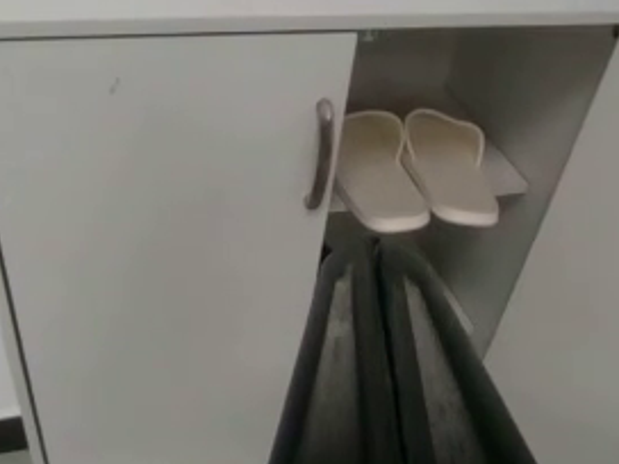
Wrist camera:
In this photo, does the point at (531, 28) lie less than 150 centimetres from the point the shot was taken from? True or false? True.
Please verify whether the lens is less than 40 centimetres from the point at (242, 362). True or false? False.
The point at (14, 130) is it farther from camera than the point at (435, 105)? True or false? False.
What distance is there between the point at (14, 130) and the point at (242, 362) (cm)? About 31.3 centimetres.
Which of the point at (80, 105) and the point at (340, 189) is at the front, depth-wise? The point at (80, 105).
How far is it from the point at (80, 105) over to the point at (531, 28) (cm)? About 46.4 centimetres.
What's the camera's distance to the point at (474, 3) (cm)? About 54.2 centimetres.
